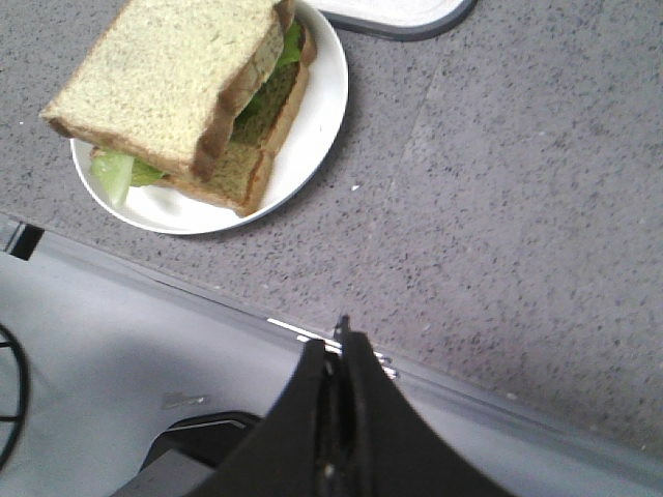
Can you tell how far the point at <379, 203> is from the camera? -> 0.306 m, roughly.
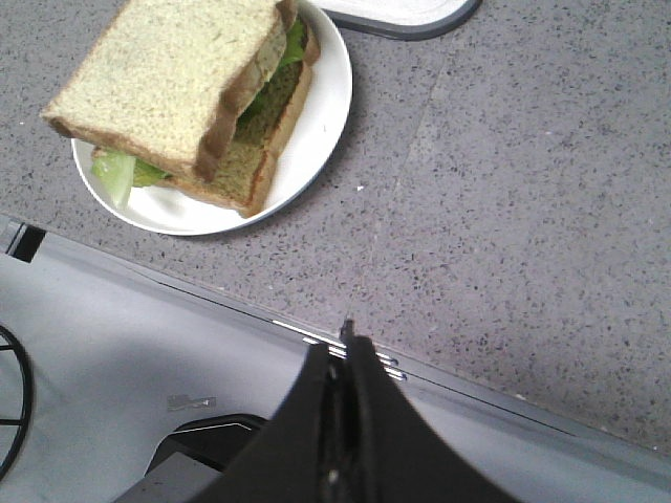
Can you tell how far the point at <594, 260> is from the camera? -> 0.273 m, roughly.
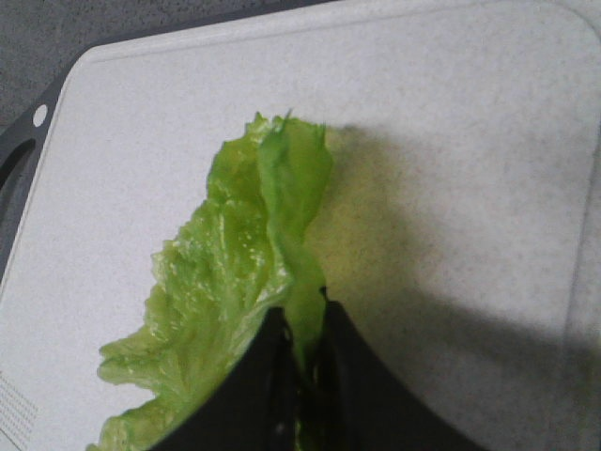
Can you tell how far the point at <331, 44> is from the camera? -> 0.167 m, roughly.
